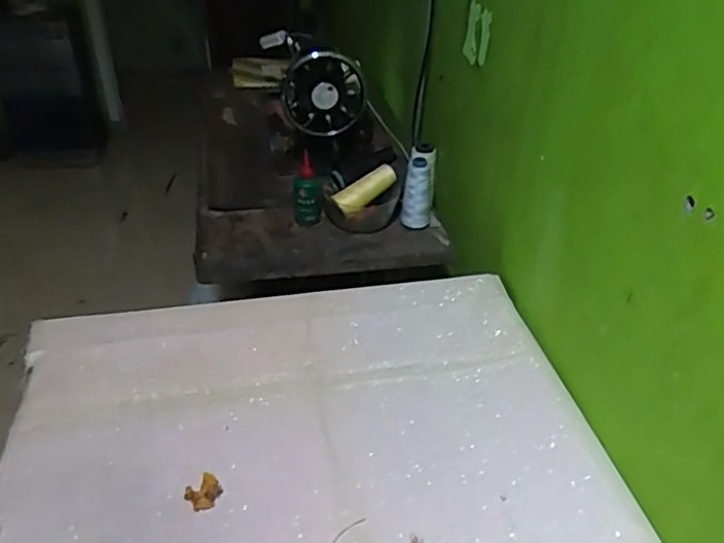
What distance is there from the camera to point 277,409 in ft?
2.288

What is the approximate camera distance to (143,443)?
66.7 cm

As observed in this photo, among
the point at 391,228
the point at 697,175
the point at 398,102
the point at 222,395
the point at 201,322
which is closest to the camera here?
the point at 697,175

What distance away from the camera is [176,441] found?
668 mm

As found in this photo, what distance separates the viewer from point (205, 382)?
0.727 meters

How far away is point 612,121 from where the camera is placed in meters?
0.588

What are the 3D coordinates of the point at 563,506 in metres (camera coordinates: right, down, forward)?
(0.194, 0.227, 0.594)

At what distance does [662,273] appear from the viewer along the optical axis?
1.721 feet

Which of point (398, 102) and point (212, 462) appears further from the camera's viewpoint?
point (398, 102)

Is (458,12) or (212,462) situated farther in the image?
(458,12)

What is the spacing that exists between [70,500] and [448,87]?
0.829 metres

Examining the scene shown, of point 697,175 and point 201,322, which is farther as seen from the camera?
point 201,322

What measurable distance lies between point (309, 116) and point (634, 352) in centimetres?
61.5

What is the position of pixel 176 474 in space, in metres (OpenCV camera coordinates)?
(-0.184, 0.202, 0.626)

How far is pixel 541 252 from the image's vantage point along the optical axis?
765mm

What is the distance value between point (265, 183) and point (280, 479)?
0.697 meters

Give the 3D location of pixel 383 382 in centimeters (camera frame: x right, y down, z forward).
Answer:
(2.5, 12.8, 72.2)

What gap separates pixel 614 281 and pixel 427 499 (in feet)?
0.918

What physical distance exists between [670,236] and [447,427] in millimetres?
302

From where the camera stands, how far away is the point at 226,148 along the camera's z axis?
1110mm

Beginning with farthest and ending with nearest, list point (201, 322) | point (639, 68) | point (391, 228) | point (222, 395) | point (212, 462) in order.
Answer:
point (391, 228)
point (201, 322)
point (222, 395)
point (212, 462)
point (639, 68)

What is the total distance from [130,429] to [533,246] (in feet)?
1.701

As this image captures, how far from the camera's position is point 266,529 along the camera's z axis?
1.880ft
